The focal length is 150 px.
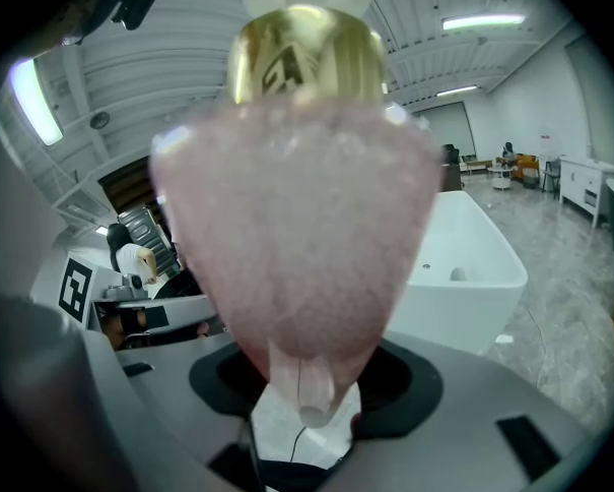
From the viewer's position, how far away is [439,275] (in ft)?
3.174

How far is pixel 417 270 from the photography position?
1157mm

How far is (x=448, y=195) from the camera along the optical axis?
124.5cm

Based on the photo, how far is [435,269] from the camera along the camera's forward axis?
1042mm

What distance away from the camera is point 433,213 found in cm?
139.1

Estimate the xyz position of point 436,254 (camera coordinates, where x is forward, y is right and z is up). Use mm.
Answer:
(1176, 1222, -76)

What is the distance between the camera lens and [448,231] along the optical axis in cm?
131.0

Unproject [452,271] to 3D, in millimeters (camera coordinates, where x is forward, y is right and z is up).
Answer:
(919, 1143, -200)

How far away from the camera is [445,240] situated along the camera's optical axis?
4.121ft

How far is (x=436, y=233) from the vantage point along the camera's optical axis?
1.403 meters

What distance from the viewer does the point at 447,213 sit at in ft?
4.229
